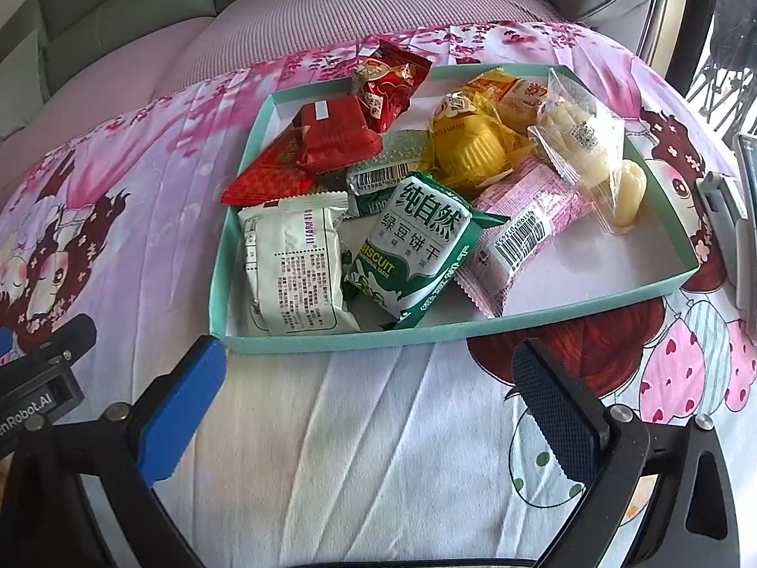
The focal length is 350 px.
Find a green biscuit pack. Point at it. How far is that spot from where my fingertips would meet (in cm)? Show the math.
Where the fingertips would meet: at (369, 333), depth ≈ 12.9 cm
Green biscuit pack: at (416, 252), depth ≈ 15.6 cm
Ahead = object depth - fingertip depth = 15.6 - 12.9 = 2.7 cm
Right of the fingertips ≈ 2.2 cm
Down from the fingertips ≈ -3.0 cm
Straight-line distance = sqrt(ahead^2 + right^2 + down^2) = sqrt(2.7^2 + 2.2^2 + (-3.0)^2) = 4.6 cm
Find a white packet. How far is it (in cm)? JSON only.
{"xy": [296, 269], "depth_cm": 17.5}
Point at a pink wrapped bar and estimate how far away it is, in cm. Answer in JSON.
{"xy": [523, 236], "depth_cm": 16.4}
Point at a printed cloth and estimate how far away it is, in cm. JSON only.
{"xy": [360, 432], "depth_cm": 15.3}
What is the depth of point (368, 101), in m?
0.248
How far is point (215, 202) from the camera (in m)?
0.262
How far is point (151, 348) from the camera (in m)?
0.196
